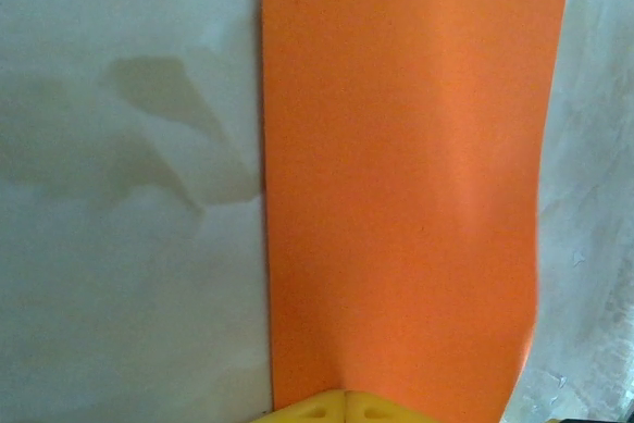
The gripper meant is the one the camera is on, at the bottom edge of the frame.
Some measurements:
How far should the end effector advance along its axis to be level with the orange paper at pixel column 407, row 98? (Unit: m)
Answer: ~0.019 metres
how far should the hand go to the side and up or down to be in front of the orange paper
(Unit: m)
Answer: 0.012 metres right and 0.063 metres up
